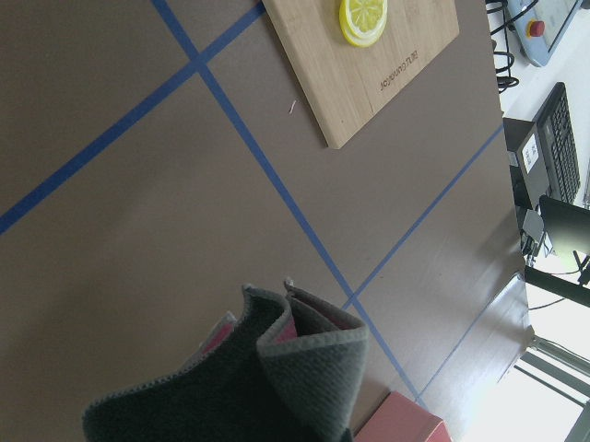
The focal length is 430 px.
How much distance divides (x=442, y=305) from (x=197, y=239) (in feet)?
1.801

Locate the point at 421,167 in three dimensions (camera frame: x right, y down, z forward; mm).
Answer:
(182, -81, 618)

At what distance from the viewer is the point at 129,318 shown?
0.405 meters

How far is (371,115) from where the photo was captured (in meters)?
0.497

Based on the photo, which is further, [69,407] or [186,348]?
[186,348]

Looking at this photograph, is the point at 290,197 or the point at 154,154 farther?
the point at 290,197

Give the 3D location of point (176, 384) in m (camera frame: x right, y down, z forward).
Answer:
(-0.030, 0.040, 0.107)

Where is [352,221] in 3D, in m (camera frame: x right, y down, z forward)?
(0.075, -0.003, 0.563)

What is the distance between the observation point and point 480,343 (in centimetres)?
99.3

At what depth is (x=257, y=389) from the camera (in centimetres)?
11.1

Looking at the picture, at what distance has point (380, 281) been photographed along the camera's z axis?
0.649 m

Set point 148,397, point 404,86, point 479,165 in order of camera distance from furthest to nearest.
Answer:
point 479,165
point 404,86
point 148,397

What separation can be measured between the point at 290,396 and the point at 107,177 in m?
0.296

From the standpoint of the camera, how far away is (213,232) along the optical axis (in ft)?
1.418

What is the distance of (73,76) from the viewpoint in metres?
0.312

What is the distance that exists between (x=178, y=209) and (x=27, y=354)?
0.174m

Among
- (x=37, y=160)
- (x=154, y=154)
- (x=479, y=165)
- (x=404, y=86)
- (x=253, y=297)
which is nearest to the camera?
(x=253, y=297)

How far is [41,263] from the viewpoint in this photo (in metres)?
0.340

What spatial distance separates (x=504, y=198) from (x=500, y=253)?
0.135m

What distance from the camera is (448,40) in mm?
537

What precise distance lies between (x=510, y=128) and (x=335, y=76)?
0.611 metres

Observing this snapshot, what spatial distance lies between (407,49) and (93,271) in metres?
0.410
